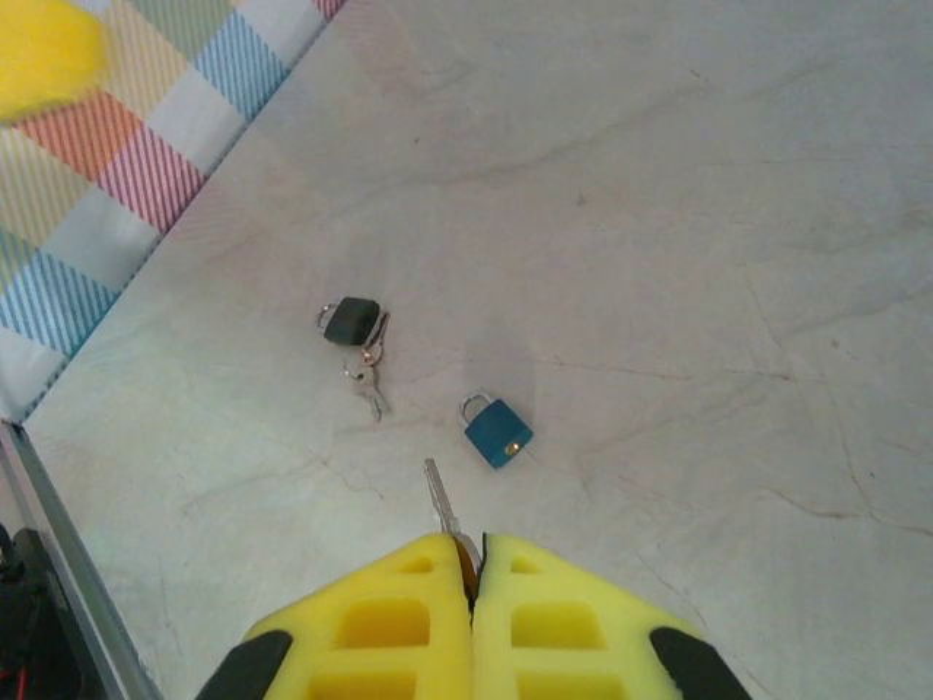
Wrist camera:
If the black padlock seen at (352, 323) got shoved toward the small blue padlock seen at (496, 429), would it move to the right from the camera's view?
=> Yes.
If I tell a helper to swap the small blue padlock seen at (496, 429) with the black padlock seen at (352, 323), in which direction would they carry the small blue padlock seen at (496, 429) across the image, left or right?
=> Left.
